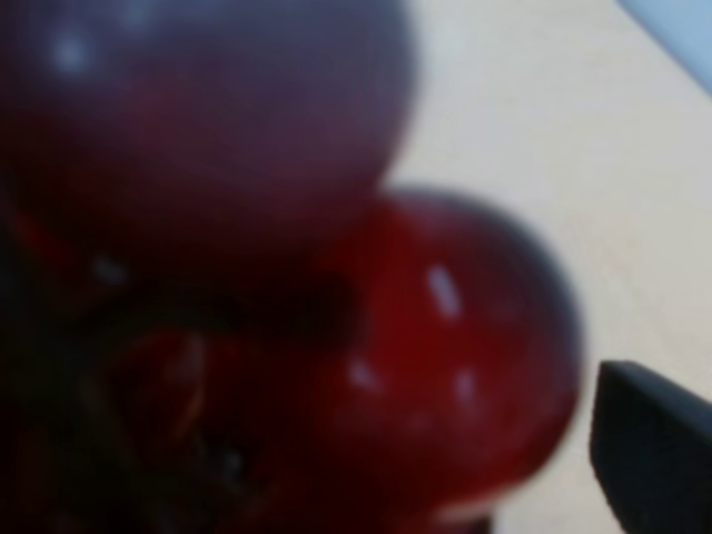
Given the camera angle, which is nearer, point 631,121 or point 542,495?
point 542,495

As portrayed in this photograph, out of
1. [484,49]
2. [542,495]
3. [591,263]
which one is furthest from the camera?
[484,49]

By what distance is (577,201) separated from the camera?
41.1 cm

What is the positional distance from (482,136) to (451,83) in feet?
0.163

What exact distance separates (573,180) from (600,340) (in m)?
0.109

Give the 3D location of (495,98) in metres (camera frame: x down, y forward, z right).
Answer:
(-0.121, 0.455, 0.088)

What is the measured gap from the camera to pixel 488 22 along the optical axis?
49.6 centimetres

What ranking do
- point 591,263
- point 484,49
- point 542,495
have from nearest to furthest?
1. point 542,495
2. point 591,263
3. point 484,49

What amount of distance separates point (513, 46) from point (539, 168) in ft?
0.370

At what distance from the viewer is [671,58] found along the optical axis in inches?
19.07

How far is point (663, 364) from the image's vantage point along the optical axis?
1.168 ft

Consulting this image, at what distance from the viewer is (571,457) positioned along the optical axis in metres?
0.329

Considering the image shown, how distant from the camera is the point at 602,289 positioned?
380mm

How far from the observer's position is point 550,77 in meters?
0.468

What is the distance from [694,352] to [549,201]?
0.381ft

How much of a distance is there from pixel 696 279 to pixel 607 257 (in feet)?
0.161

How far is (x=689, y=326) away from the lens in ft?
1.211

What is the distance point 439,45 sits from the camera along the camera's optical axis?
1.578 ft

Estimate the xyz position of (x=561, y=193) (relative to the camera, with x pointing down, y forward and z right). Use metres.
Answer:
(-0.053, 0.414, 0.120)

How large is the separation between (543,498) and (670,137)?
25.6 cm

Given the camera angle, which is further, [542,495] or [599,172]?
[599,172]

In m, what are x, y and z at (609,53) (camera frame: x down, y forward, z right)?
(-0.160, 0.483, 0.173)

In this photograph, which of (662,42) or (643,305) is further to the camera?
(662,42)
